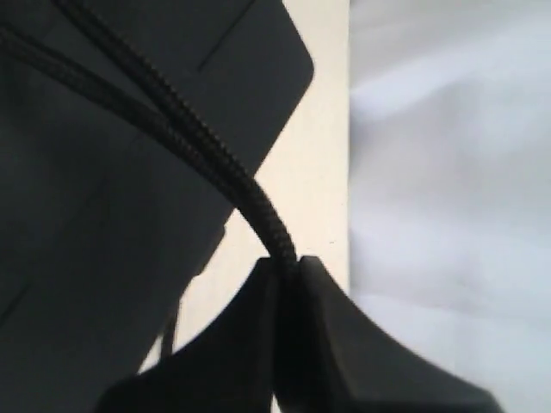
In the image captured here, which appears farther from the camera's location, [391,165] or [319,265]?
[391,165]

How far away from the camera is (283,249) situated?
10.6 centimetres

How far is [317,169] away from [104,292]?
249 millimetres

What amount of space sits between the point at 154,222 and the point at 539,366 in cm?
31.0

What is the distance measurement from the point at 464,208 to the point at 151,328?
0.280 metres

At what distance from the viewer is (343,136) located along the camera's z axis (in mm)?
414

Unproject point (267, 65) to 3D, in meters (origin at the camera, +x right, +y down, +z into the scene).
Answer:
(-0.004, -0.062, 0.211)

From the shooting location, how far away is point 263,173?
320 mm

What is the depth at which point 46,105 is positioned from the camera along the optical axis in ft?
0.436

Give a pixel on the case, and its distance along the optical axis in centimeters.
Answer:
[78,259], 14.8 centimeters

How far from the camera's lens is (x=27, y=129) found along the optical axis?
129mm

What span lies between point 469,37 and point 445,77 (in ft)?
0.115

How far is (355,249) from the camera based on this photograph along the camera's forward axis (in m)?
0.422

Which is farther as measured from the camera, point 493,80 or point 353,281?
point 353,281

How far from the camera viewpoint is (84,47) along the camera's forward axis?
13.3 centimetres

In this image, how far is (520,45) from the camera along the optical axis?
12.78 inches

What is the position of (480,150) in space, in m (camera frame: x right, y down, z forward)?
(0.167, -0.033, 0.347)

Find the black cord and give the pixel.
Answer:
(202,142)
